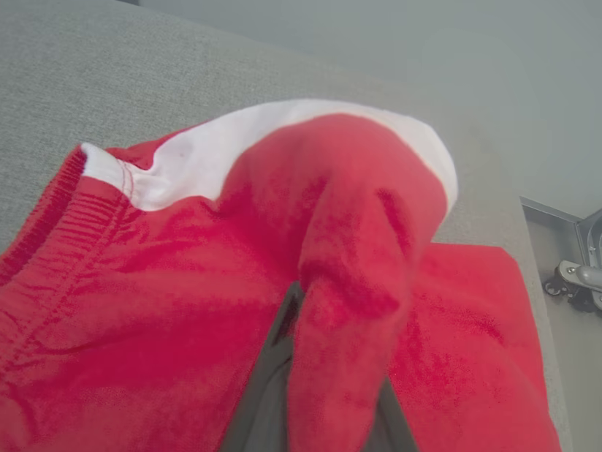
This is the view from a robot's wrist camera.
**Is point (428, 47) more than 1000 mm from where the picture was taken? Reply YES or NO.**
NO.

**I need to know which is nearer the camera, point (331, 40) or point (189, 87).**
Point (189, 87).

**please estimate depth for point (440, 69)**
553 mm.

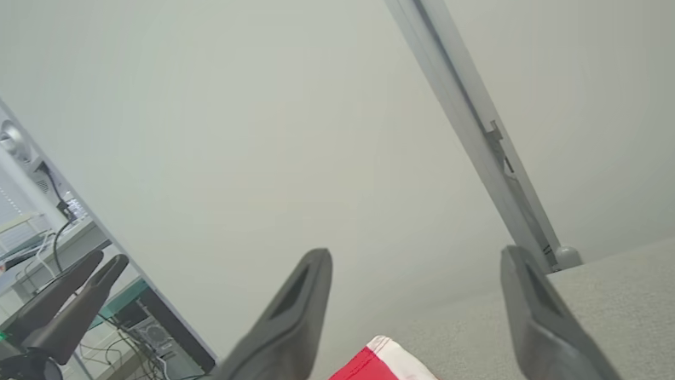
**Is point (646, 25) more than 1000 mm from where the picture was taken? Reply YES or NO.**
NO.

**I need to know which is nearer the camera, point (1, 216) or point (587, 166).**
Point (587, 166).

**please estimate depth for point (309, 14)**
698 mm.

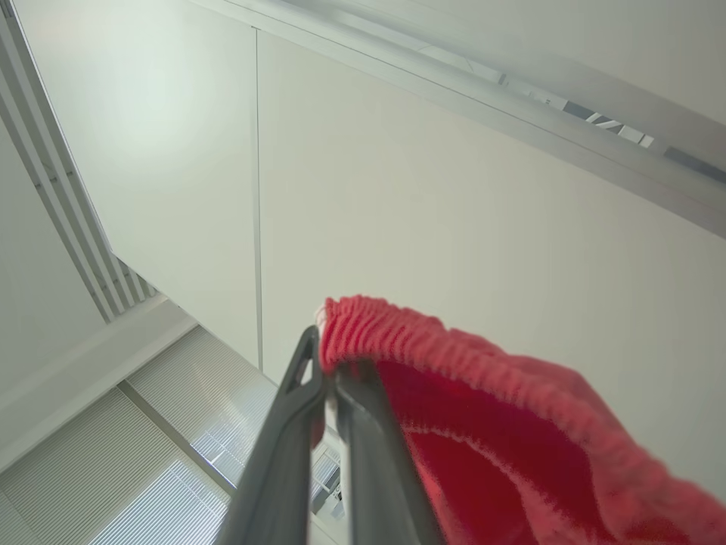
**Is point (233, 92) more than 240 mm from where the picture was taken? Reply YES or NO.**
YES.

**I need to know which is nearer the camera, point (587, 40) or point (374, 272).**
Point (587, 40).

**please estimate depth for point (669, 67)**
314 mm.

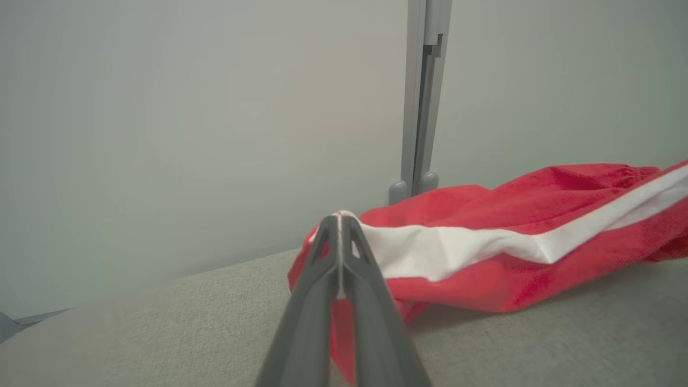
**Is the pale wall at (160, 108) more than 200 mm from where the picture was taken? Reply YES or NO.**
YES.

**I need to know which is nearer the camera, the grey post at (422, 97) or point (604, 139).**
The grey post at (422, 97).

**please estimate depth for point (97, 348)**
199 mm.

